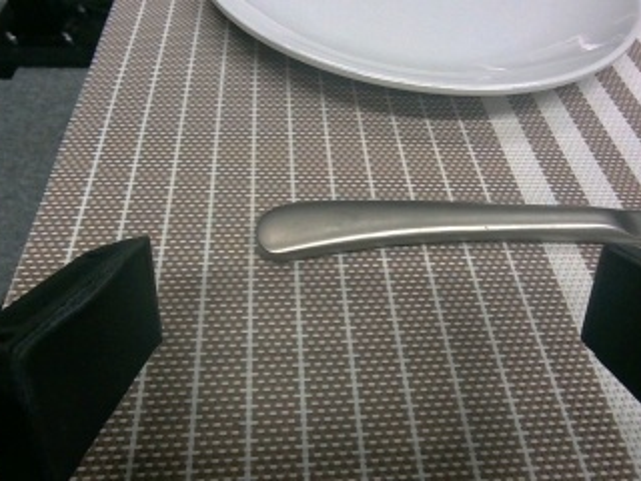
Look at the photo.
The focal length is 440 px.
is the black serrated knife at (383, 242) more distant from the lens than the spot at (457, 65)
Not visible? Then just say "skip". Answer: skip
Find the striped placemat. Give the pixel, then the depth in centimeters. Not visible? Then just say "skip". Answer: (327, 381), 10.7 cm
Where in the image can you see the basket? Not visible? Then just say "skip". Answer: skip
